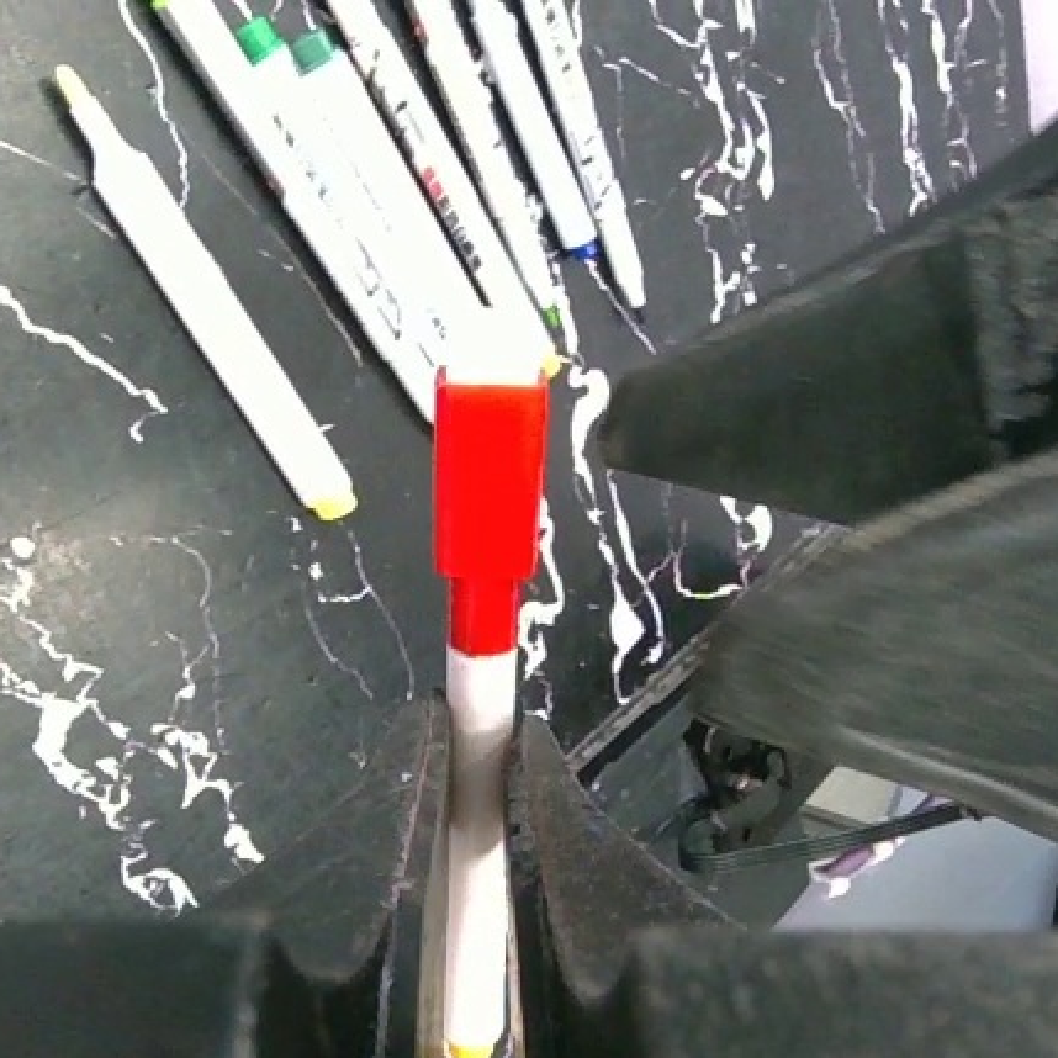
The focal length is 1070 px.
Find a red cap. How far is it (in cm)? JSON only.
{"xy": [492, 413], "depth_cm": 12.1}
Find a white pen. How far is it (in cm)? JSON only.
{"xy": [573, 60], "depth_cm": 29.6}
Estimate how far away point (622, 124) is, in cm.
32.4
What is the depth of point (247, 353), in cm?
24.5
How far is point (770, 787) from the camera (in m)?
0.413
